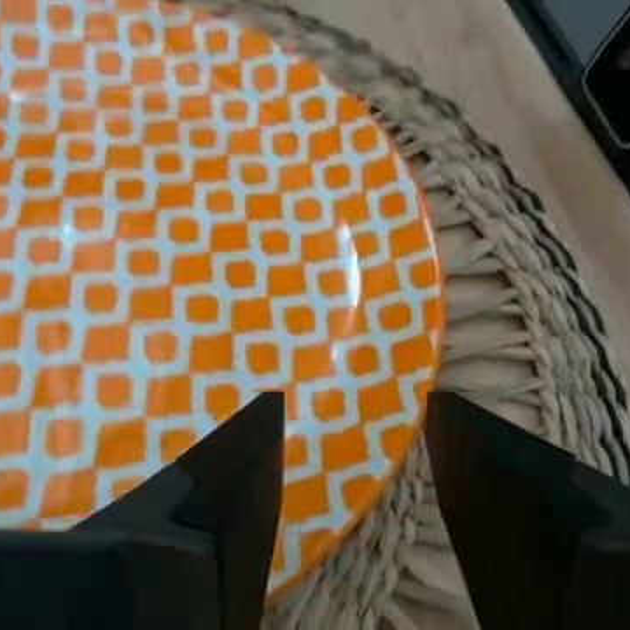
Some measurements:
I need the distance from the fingertips to the orange-patterned plate at x=84, y=235. Answer in a sentence.
Answer:
The fingertips are 10.9 cm from the orange-patterned plate at x=84, y=235.
